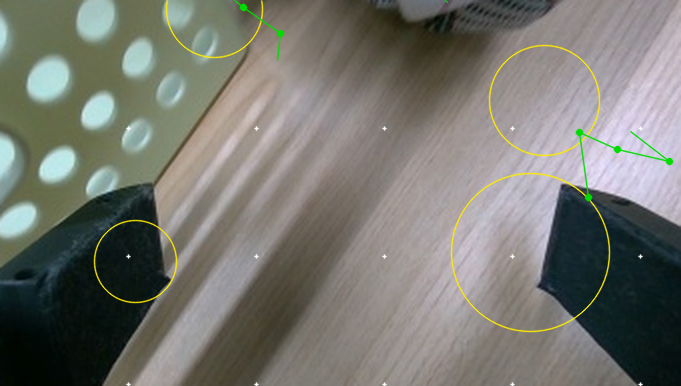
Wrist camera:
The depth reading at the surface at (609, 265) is 8.0 cm.
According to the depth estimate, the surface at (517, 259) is 11.5 cm from the camera.
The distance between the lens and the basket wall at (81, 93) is 8.8 cm.
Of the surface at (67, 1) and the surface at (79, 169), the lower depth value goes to the surface at (67, 1).
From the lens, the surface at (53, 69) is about 7.9 cm away.
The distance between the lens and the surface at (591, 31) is 12.7 cm.
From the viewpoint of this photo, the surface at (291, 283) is 12.0 cm away.
